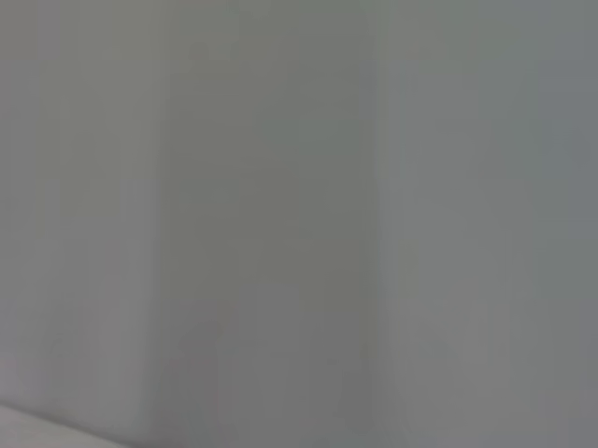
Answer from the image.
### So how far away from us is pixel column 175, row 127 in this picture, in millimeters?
Its depth is about 593 mm.

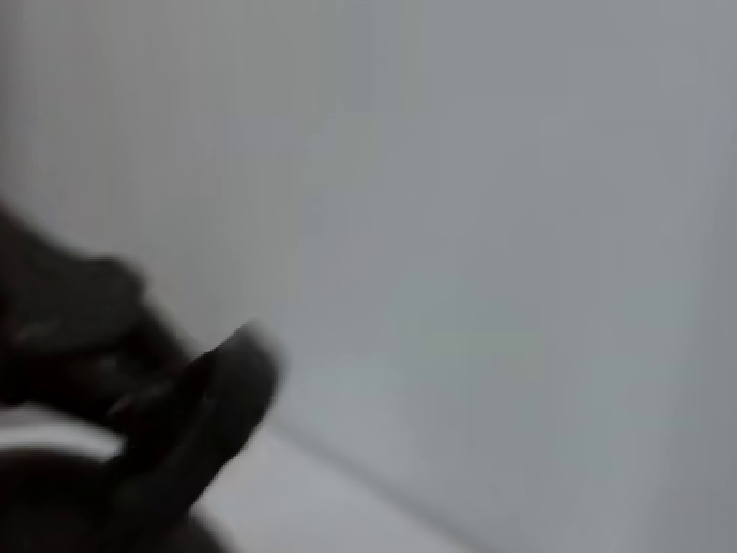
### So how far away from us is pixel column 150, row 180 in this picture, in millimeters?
Its depth is about 1030 mm.

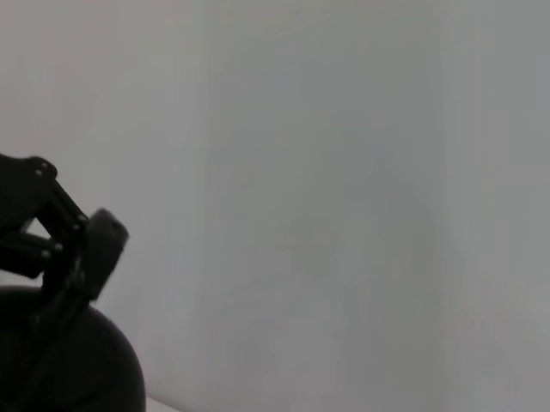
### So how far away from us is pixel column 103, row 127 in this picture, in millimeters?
Its depth is about 628 mm.

